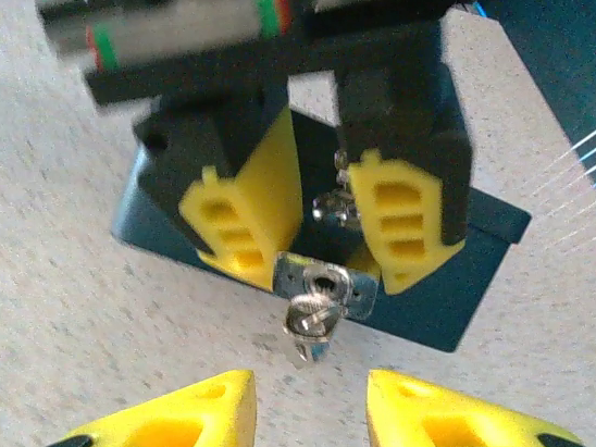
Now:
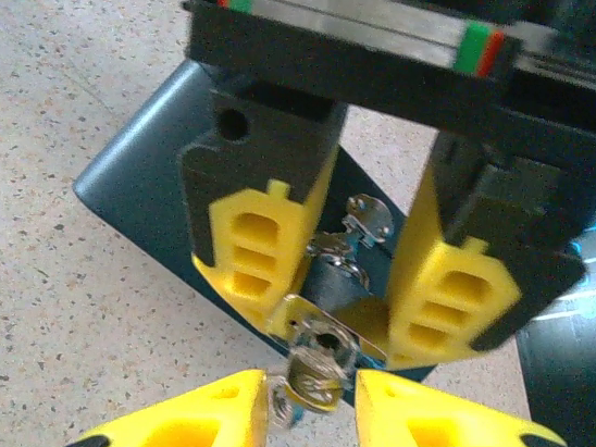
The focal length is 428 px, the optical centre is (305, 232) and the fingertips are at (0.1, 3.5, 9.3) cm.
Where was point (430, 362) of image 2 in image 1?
[428, 270]
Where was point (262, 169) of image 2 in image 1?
[191, 164]
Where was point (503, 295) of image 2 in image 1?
[429, 187]
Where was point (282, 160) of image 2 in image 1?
[200, 152]
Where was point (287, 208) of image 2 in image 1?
[224, 185]
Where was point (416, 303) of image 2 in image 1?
[374, 224]
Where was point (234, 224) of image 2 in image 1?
[205, 215]
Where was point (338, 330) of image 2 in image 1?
[327, 269]
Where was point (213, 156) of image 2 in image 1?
[156, 171]
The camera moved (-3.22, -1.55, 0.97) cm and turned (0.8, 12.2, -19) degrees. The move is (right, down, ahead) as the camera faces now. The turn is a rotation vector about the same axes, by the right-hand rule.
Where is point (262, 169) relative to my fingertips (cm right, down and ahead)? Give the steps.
Match in image 1: (191, 164)
Lens distortion: small
With the camera's turn undone = (191, 164) rotated by (-0.8, -12.2, 19) degrees = (119, 113)
Parallax in x = 119 - 262 = -143 px
Pixels from centre = 119 - 305 = -186 px
Depth = (focal length · move right - pixels from centre · move ahead) / parallax = (428 · (-3.22) - (-186) · 0.97) / (-143) = (-1378.16 - (-180.42)) / (-143) = -1197.74 / (-143) = 8.4 cm
Right of the camera = (x - centre x) · depth / focal length = (262 - 305) · 8.4 / 428 = -0.8 cm
Down from the camera = (y - centre y) · depth / focal length = (169 - 232) · 8.4 / 428 = -1.2 cm
From the fingertips = (right, down, depth) - fingertips = (-0.8, -1.2, 8.4) - (0.1, 3.5, 9.3) = (-0.9, -4.7, -0.9) cm
Between the fingers? no
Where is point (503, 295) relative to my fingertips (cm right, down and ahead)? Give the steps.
Match in image 1: (429, 187)
Lens distortion: small
With the camera's turn undone = (429, 187) rotated by (-0.8, -12.2, 19) degrees = (343, 221)
Parallax in x = 343 - 503 = -160 px
Pixels from centre = 343 - 305 = 38 px
Depth = (focal length · move right - pixels from centre · move ahead) / parallax = (428 · (-3.22) - 38 · 0.97) / (-160) = (-1378.16 - 36.86) / (-160) = -1415.02 / (-160) = 8.8 cm
Right of the camera = (x - centre x) · depth / focal length = (503 - 305) · 8.8 / 428 = 4.1 cm
Down from the camera = (y - centre y) · depth / focal length = (295 - 232) · 8.8 / 428 = 1.3 cm
From the fingertips = (right, down, depth) - fingertips = (4.1, 1.3, 8.8) - (0.1, 3.5, 9.3) = (4.0, -2.2, -0.5) cm
Between the fingers? no
